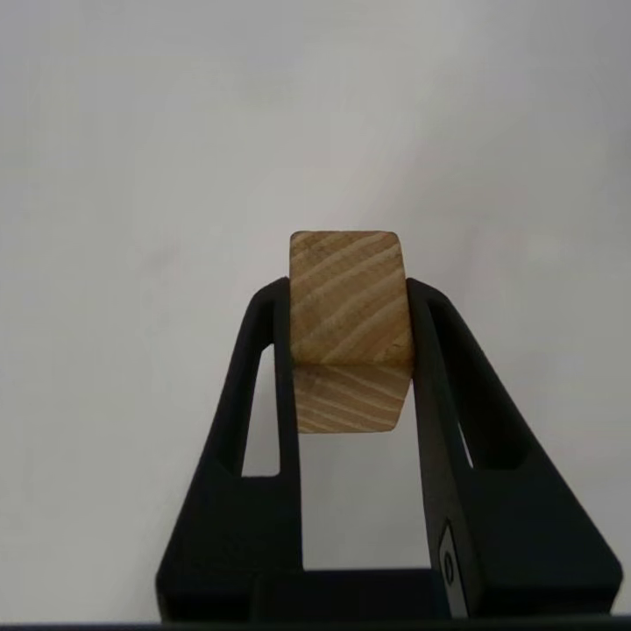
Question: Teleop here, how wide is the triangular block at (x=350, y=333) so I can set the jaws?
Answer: About 1.0 inches across.

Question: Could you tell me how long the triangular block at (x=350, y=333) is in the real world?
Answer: About 1.8 inches, I think.

